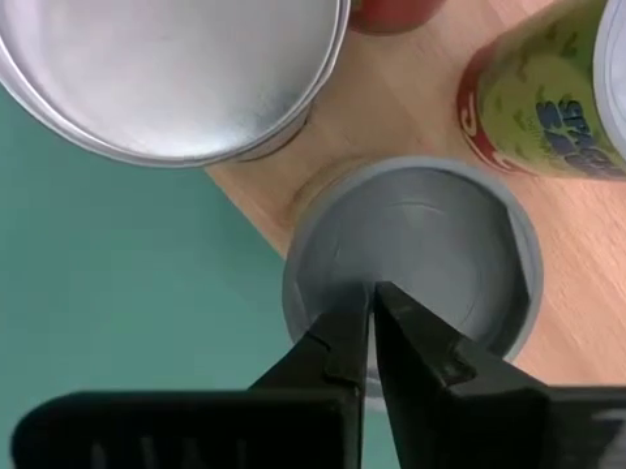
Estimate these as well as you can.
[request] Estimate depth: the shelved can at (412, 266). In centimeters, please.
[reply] approximately 12.0 centimeters
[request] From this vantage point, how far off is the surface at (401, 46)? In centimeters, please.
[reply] approximately 17.4 centimeters
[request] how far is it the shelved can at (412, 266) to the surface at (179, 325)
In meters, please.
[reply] approximately 0.157 meters
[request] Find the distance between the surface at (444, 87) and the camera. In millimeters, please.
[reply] approximately 177 millimeters
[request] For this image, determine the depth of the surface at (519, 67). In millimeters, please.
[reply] approximately 128 millimeters
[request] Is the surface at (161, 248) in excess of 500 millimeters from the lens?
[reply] no
